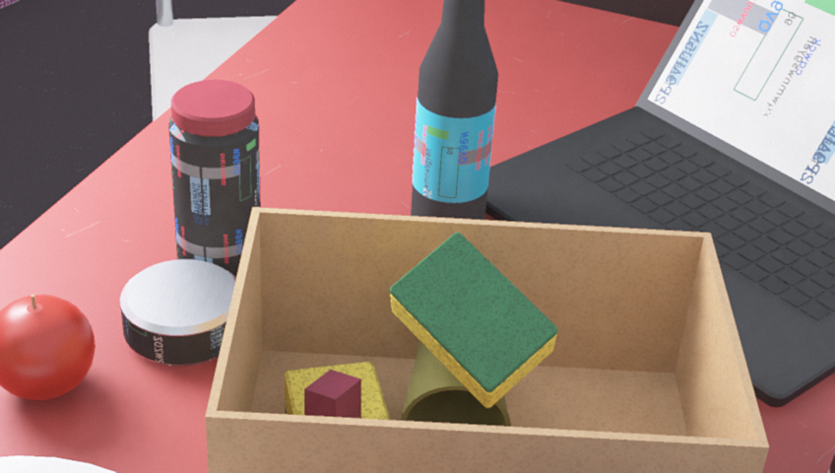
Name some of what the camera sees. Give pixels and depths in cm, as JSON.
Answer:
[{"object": "sponge", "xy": [473, 319], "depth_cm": 78.9}, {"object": "can", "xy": [177, 311], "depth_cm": 91.2}]

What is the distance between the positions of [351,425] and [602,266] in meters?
0.25

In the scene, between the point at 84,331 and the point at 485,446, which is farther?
the point at 84,331

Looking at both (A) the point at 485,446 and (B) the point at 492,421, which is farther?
(B) the point at 492,421

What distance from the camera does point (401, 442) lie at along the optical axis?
2.339 feet

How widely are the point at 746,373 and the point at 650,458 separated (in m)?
0.09

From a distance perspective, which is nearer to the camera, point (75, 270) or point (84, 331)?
point (84, 331)

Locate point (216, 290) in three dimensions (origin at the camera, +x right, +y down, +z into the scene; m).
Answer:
(-0.141, 0.038, 0.934)

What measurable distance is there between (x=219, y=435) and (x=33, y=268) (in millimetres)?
351

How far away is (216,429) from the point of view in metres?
0.71

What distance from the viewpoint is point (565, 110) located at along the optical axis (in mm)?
1241

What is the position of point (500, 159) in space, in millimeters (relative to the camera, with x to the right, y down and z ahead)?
(73, -68, 1164)

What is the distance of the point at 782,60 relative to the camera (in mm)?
1151

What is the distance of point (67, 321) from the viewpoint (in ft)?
2.82

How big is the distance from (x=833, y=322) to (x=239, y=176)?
0.45 meters

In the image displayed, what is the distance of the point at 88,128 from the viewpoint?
117.55 inches

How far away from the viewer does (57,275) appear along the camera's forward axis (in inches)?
39.20

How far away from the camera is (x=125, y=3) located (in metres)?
3.52
